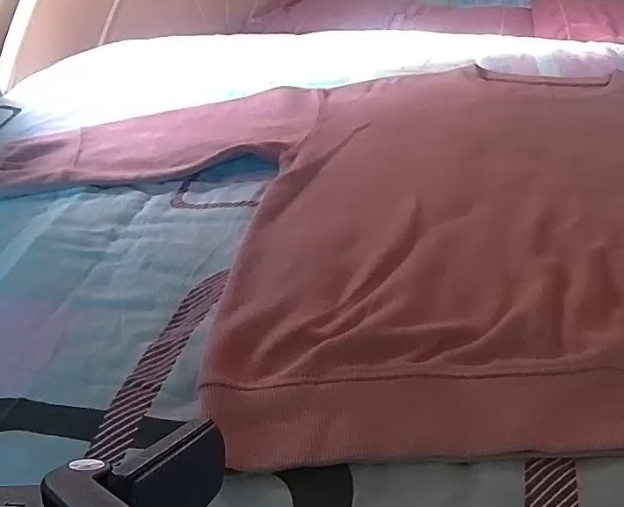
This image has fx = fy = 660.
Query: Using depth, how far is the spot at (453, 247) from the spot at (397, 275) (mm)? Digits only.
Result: 52
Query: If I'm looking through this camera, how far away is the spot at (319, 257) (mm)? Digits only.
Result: 463
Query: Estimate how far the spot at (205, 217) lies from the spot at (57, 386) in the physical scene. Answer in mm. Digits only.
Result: 202
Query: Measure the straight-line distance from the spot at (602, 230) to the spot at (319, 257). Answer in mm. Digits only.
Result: 208
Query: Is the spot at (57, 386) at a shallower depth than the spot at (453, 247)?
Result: Yes.
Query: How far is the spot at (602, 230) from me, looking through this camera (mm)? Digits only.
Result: 444
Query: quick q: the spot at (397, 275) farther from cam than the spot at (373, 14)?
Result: No.
